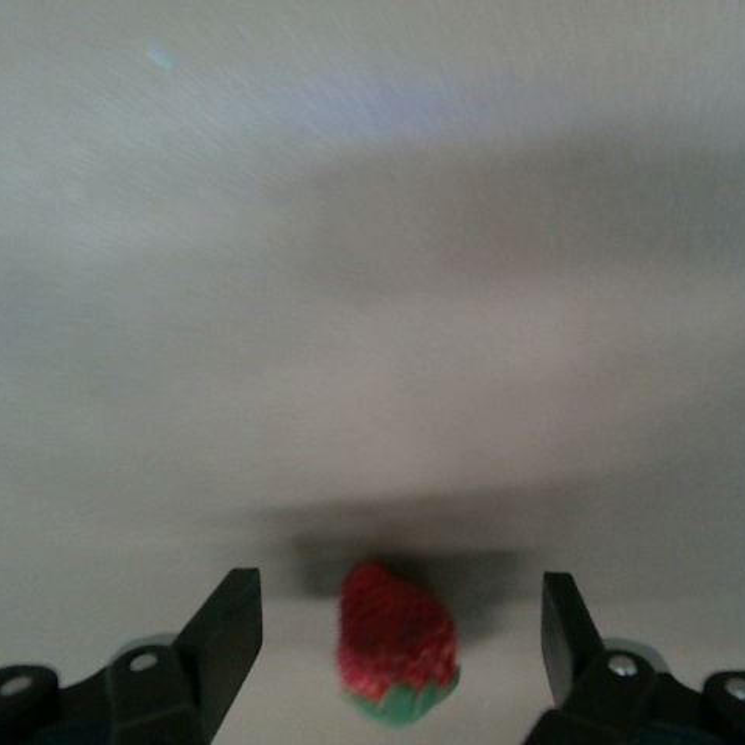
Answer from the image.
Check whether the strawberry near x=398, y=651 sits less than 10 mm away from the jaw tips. No.
